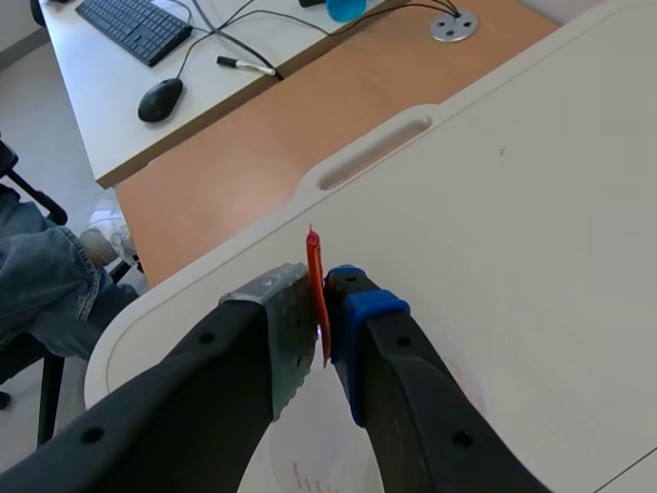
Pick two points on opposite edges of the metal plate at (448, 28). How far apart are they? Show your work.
Real size ≈ 7.5 cm
Edge pixels: (430, 32), (478, 22)
Apparent size = sqrt((478 - 430)^2 + (32 - 22)^2) = 49 px
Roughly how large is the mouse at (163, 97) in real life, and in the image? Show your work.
Real size ≈ 9.7 cm
Edge pixels: (141, 120), (180, 81)
Apparent size = sqrt((180 - 141)^2 + (120 - 81)^2) = 55 px
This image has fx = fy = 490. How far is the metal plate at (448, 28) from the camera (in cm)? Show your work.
Depth = focal length * real size / apparent size = 490 * 7.5 / 49 = 75.0 cm
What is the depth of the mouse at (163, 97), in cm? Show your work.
Depth = focal length * real size / apparent size = 490 * 9.7 / 55 = 86.4 cm
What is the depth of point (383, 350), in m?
0.088
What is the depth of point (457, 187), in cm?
34.4
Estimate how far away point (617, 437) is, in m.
0.243
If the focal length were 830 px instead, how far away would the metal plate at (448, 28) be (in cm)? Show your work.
Depth = focal length * real size / apparent size = 830 * 7.5 / 49 = 127.0 cm
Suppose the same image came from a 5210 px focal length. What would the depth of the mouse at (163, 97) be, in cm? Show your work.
Depth = focal length * real size / apparent size = 5210 * 9.7 / 55 = 918.9 cm
